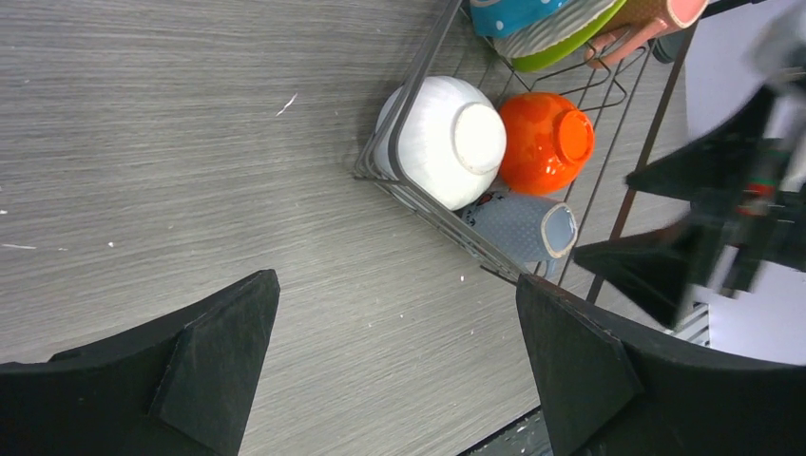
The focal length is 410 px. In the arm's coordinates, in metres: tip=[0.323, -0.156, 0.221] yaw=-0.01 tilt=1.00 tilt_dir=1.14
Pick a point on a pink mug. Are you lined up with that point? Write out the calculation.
Pink mug: at (647, 19)
Where the gripper would land if lowered straight down: (259, 253)
Error right in the picture ~ 0.343 m
Error up in the picture ~ 0.227 m
Picture right, in the arm's axes = (cos(yaw), sin(yaw)) = (cos(-0.01), sin(-0.01)) = (1.000, -0.010)
Picture up, in the arm's axes = (-sin(yaw), cos(yaw)) = (0.010, 1.000)
Move = error right * picture right + error up * picture up = 0.343 * (1.000, -0.010) + 0.227 * (0.010, 1.000) = (0.345, 0.224) m
New position = tip + move = (0.323, -0.156) + (0.345, 0.224) = (0.668, 0.068) m
Length of the move = sqrt(0.345**2 + 0.224**2) = 0.411 m
Lined up (within 0.02 m)? 0.411 >= 0.02, so no
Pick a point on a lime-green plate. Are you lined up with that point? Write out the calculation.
Lime-green plate: at (546, 57)
Where the gripper would land if lowered straight down: (259, 253)
Error right in the picture ~ 0.227 m
Error up in the picture ~ 0.173 m
Picture right, in the arm's axes = (cos(yaw), sin(yaw)) = (cos(-0.01), sin(-0.01)) = (1.000, -0.010)
Picture up, in the arm's axes = (-sin(yaw), cos(yaw)) = (0.010, 1.000)
Move = error right * picture right + error up * picture up = 0.227 * (1.000, -0.010) + 0.173 * (0.010, 1.000) = (0.229, 0.171) m
New position = tip + move = (0.323, -0.156) + (0.229, 0.171) = (0.552, 0.015) m
Length of the move = sqrt(0.229**2 + 0.171**2) = 0.286 m
Lined up (within 0.02 m)? 0.286 >= 0.02, so no
